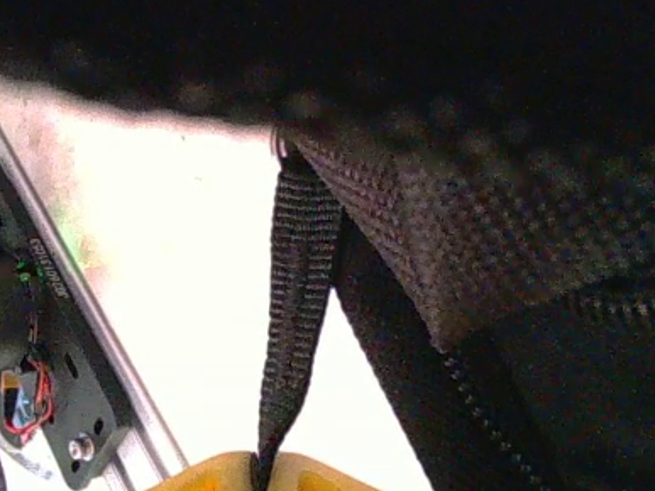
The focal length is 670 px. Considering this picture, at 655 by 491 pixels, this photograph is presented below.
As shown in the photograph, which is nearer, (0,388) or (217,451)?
(217,451)

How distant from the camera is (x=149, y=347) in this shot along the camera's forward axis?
0.296 m

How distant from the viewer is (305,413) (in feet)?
0.782

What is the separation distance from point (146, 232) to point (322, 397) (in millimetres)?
115

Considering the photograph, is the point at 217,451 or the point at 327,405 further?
the point at 217,451

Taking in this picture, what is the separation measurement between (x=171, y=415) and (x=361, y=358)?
11.0 centimetres

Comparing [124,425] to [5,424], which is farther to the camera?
[5,424]

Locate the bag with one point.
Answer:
(562, 248)

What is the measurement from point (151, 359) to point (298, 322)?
0.695 ft

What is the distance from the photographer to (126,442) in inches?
12.35

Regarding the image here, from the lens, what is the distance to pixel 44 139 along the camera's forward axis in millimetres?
348

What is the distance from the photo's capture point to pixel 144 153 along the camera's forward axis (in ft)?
0.950

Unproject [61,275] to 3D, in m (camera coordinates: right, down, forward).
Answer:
(-0.142, 0.016, 0.343)

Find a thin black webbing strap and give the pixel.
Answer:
[295, 314]

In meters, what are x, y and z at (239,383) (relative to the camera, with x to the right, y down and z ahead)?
(-0.035, 0.054, 0.259)

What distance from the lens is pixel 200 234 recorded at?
0.269 meters

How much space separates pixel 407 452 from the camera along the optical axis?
21.1 centimetres

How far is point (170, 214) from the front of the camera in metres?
0.280

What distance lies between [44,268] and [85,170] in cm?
6.1
